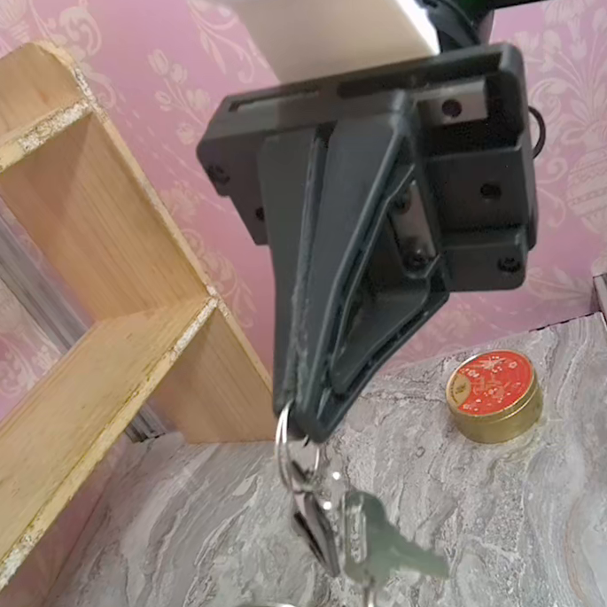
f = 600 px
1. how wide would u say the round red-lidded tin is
9.7cm
